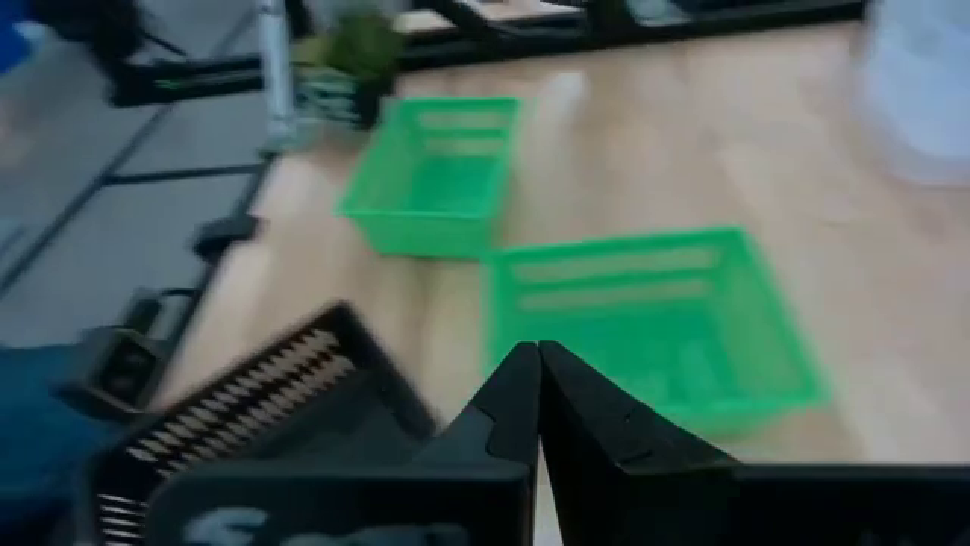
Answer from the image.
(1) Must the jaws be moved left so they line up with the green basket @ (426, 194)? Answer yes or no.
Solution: Yes.
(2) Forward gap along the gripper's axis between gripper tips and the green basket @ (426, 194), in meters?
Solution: Still 0.332m.
